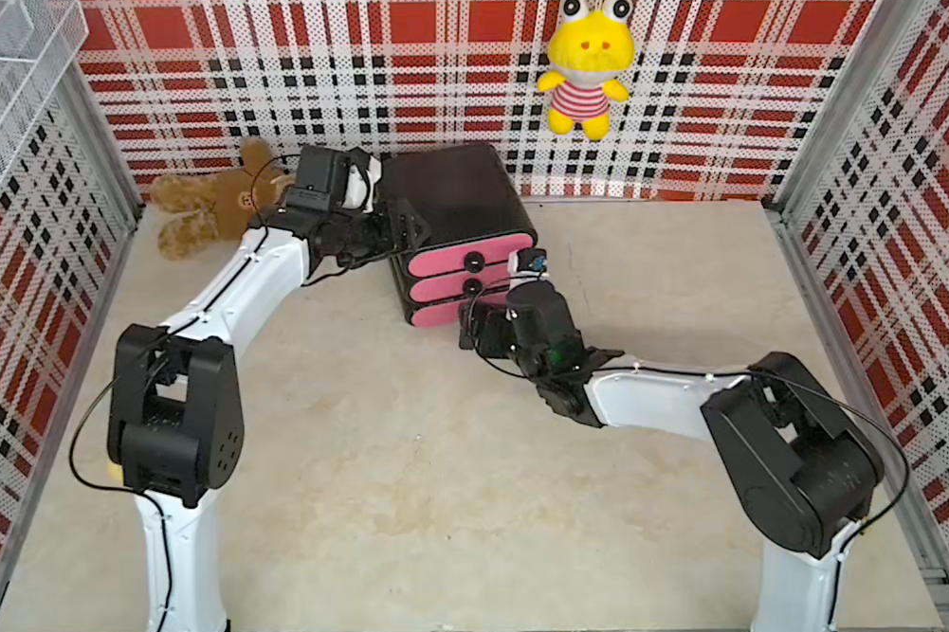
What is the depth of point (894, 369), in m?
1.008
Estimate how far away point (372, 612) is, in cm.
81.9
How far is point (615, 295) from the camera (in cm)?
110.9
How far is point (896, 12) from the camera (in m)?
0.952
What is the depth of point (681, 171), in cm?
124.4
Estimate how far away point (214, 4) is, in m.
0.982
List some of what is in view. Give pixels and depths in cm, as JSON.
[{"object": "yellow frog plush toy", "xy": [589, 45], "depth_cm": 93.7}, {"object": "brown teddy bear", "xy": [203, 210], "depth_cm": 114.8}]
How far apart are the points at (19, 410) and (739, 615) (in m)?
0.963
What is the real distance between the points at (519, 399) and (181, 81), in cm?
71.5
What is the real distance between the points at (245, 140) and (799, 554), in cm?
97.4
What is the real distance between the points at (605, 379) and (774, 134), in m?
0.719
